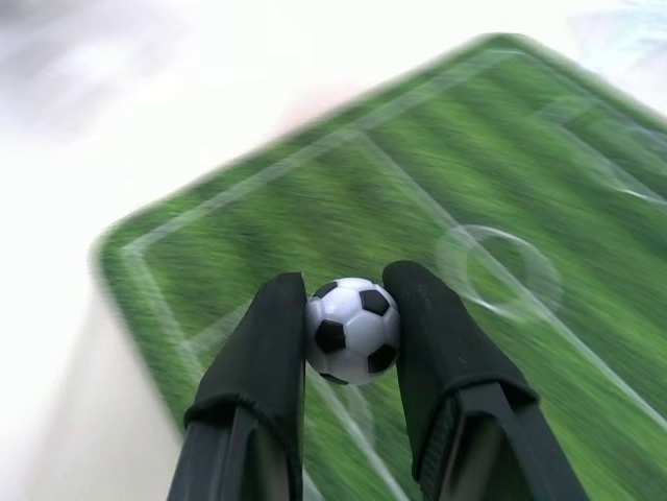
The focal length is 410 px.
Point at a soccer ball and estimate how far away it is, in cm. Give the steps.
Position in the image: (352, 329)
Edge pixels: (353, 278), (353, 384)
Apparent span = 384 - 278 = 106 px
Real span ≈ 2.2 cm
Depth = focal length * real span / apparent span = 410 * 2.2 / 106 = 8.5 cm
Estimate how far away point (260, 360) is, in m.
0.064
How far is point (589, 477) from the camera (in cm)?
11.4
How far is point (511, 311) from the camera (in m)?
0.141
